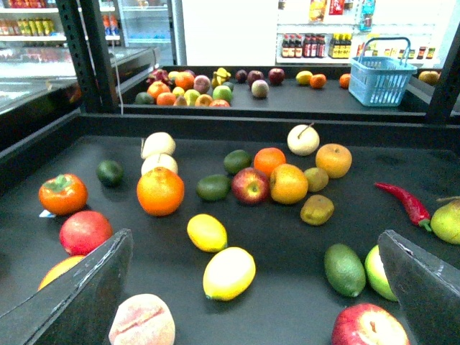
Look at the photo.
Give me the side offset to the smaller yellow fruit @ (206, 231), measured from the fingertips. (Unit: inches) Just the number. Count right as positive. -2.0
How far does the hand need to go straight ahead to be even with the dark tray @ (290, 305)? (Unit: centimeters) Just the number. 20.4
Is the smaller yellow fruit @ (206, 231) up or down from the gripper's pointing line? down
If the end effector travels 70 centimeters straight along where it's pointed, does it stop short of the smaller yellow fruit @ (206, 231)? No
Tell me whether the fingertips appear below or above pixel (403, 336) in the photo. Above
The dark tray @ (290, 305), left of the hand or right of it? right
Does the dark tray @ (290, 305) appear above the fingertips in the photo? No
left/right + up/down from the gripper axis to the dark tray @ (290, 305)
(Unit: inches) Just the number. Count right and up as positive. [3.3, -12.7]
